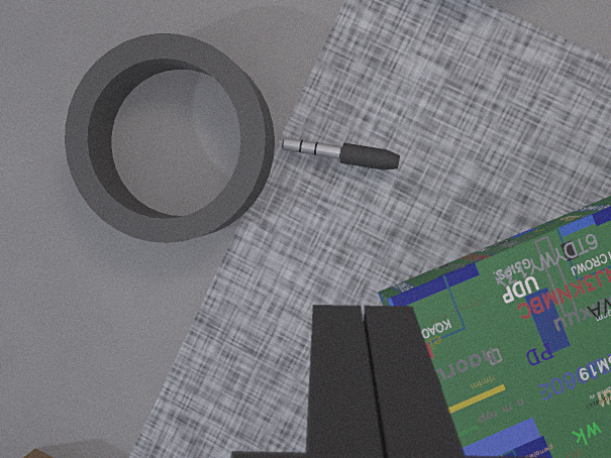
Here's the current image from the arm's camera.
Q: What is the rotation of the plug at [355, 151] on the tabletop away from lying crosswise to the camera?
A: about 9°
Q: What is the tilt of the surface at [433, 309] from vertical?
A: about 79°
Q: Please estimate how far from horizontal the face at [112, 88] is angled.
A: about 90°
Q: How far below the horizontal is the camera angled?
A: about 81°
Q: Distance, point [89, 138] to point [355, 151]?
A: about 130 mm
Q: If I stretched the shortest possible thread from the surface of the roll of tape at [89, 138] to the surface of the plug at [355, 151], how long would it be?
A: about 5 mm
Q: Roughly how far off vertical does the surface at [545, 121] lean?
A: about 90°
